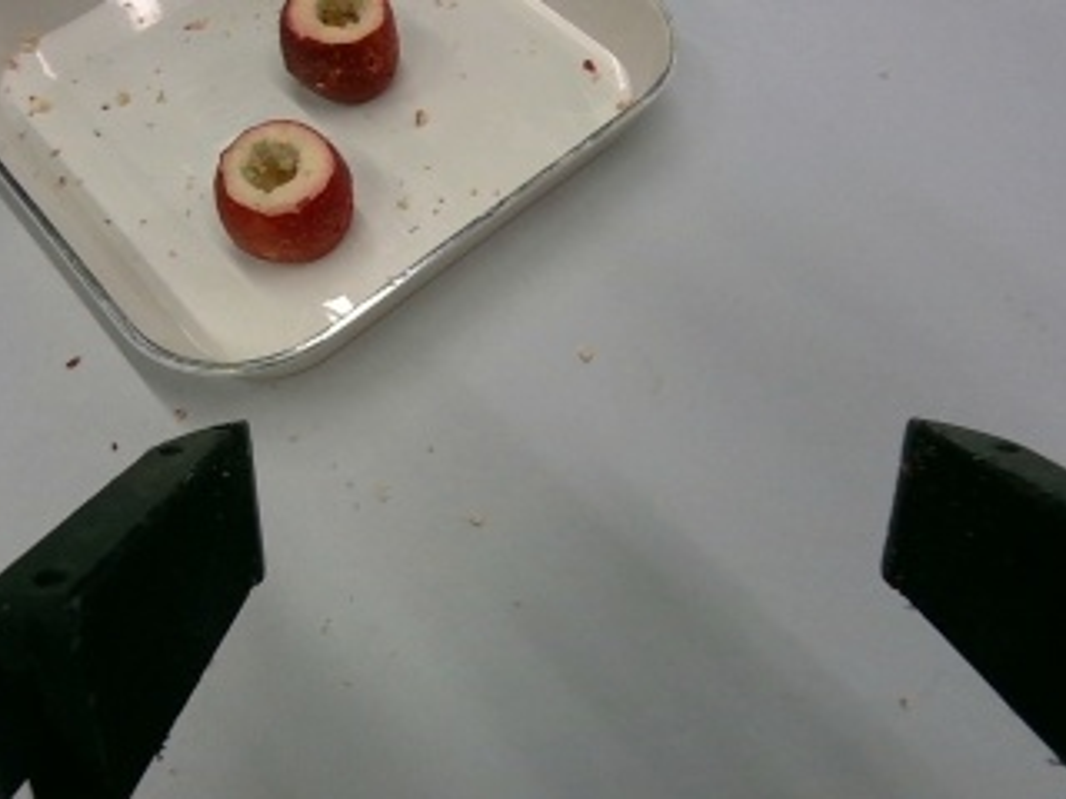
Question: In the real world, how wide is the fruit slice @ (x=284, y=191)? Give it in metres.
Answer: 0.029 m

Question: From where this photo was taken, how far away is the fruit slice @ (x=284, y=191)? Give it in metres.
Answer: 0.155 m

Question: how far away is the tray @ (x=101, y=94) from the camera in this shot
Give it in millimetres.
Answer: 192 mm

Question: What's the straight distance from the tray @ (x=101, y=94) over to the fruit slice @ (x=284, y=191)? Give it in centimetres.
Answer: 8.0 cm

